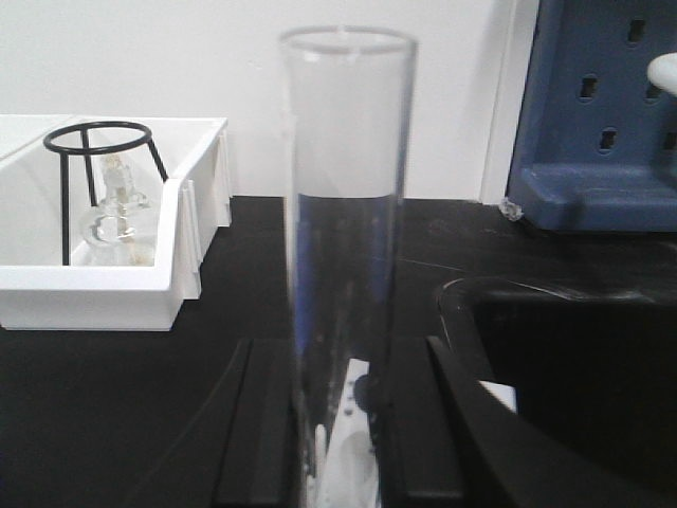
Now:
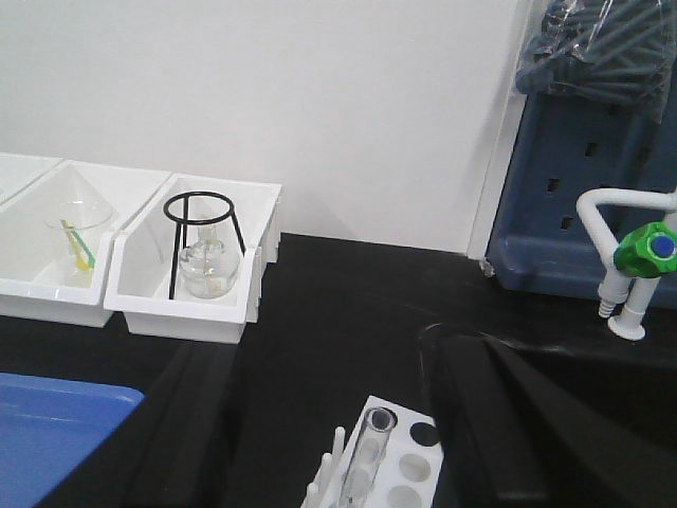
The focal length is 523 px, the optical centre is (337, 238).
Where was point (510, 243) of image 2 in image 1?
[538, 174]
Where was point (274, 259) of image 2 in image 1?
[226, 222]
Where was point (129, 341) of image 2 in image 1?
[0, 340]
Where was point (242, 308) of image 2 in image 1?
[165, 267]
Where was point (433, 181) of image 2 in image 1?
[428, 103]
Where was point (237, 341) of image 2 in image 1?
[168, 326]
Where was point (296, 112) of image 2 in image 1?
[238, 20]
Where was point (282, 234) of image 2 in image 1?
[237, 196]
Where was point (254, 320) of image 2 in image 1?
[194, 295]
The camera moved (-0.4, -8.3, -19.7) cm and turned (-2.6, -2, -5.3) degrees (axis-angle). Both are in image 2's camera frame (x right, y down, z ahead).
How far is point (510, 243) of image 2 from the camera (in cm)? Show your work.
Same point in image 1: (538, 174)
Lens distortion: small
Without the rotation = (538, 174) rotated by (2.6, 2, 5.3) degrees = (567, 169)
Disparity in y = 169 - 243 = -74 px
Pixels from centre = 169 - 238 = -69 px
Depth = (focal length × move down - pixels from centre × move ahead) / disparity = (523 × (-8.3) - (-69) × (-19.7)) / (-74) = (-4340.9 - 1359.3) / (-74) = -5700.2 / (-74) = 77.0 cm
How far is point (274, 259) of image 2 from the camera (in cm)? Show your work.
Same point in image 1: (226, 222)
Lens distortion: small
Without the rotation = (226, 222) rotated by (2.6, 2, 5.3) degrees = (248, 189)
Disparity in y = 189 - 259 = -70 px
Pixels from centre = 189 - 238 = -49 px
Depth = (focal length × move down - pixels from centre × move ahead) / disparity = (523 × (-8.3) - (-49) × (-19.7)) / (-70) = (-4340.9 - 965.3) / (-70) = -5306.2 / (-70) = 75.8 cm
